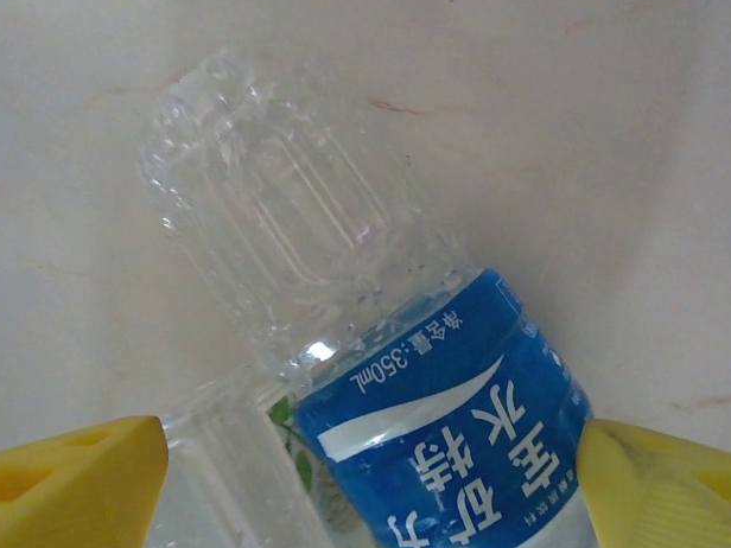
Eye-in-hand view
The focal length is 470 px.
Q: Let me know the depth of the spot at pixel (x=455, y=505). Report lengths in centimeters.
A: 8.9cm
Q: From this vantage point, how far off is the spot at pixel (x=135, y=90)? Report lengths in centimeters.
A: 16.9cm
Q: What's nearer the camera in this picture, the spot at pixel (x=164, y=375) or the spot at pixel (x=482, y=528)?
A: the spot at pixel (x=482, y=528)
